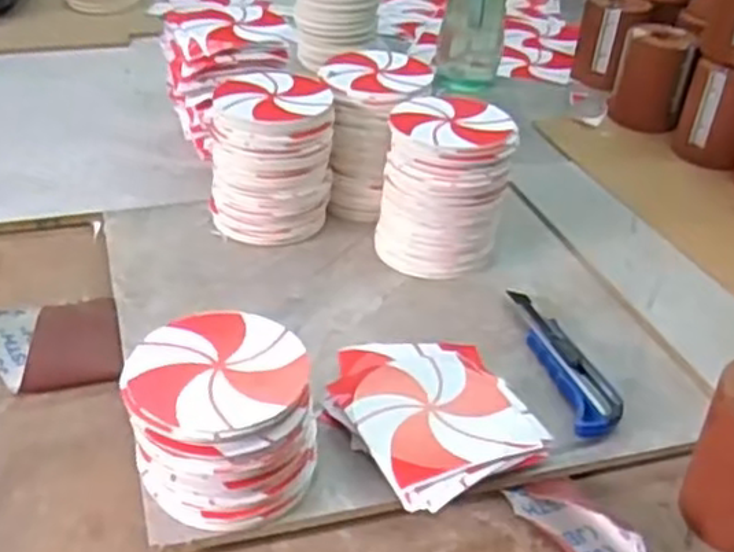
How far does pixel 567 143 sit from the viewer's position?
0.974 m

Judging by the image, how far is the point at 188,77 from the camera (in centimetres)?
83.4

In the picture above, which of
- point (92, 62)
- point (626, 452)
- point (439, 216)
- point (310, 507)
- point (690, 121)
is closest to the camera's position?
point (310, 507)

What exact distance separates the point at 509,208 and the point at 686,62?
0.933 feet

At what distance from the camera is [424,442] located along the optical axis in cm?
53.4

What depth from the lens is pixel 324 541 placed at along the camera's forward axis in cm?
52.3

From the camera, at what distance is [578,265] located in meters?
0.763

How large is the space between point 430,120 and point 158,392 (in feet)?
1.135

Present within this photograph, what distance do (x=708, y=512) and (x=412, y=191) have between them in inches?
12.53

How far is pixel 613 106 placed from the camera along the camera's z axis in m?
1.020

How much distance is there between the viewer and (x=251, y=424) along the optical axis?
1.474 ft

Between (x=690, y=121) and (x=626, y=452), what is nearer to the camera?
(x=626, y=452)

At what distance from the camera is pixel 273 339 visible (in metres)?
0.506

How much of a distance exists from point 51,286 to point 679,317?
516 millimetres

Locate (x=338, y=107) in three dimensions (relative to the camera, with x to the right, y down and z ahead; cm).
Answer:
(-2.5, -14.5, 75.3)

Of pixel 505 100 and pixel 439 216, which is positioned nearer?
pixel 439 216

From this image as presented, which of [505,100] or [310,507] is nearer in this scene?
[310,507]

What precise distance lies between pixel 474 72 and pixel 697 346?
494mm

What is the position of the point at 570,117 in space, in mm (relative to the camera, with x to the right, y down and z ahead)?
(235, -184, 1025)

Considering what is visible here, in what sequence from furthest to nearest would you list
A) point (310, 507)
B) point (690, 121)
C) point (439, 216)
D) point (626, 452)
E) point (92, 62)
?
point (92, 62) → point (690, 121) → point (439, 216) → point (626, 452) → point (310, 507)

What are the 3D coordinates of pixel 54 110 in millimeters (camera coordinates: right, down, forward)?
(-348, -184, 956)

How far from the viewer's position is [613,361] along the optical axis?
0.654m

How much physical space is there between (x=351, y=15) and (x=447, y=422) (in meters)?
0.654
